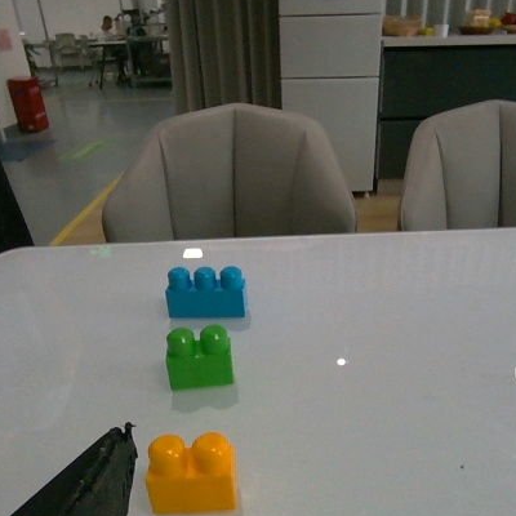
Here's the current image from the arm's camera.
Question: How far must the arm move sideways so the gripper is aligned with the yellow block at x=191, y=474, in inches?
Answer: Looks like 2.9 inches left.

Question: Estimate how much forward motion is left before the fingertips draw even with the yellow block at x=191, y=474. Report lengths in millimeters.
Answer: 182 millimeters along the approach axis.

